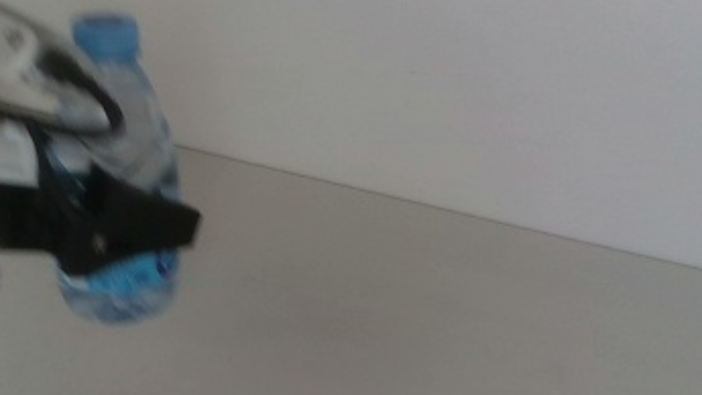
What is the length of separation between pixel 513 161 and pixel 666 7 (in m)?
0.152

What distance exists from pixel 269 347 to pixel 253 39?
9.95 inches

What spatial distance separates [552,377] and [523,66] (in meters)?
0.209

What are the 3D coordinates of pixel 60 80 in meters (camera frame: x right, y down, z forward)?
(-0.129, -0.052, 0.405)

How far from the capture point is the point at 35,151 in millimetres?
390

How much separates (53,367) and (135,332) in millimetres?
58

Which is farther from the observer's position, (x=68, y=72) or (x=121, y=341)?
(x=121, y=341)

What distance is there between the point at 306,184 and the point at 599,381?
311 mm

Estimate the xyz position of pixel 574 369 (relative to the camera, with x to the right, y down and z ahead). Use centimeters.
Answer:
(13.7, 10.5, 56.5)

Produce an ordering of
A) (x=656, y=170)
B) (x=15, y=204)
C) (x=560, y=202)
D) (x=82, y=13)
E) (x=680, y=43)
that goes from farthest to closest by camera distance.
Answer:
(x=82, y=13), (x=560, y=202), (x=656, y=170), (x=680, y=43), (x=15, y=204)

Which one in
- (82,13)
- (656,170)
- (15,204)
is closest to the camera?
(15,204)

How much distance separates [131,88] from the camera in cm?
44.0

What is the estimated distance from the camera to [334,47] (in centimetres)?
68.8

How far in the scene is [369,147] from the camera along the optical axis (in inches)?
28.43

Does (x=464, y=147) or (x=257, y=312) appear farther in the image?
(x=464, y=147)

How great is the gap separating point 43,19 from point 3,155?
1.524ft

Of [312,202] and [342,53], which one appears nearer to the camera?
[342,53]

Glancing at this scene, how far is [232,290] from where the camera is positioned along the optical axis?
649 millimetres

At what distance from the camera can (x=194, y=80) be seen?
2.518 ft

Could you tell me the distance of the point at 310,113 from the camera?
2.395 feet

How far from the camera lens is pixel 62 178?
1.315 feet

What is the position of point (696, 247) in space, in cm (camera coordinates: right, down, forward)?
(23.5, 3.4, 63.9)

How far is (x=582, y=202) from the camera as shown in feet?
2.168
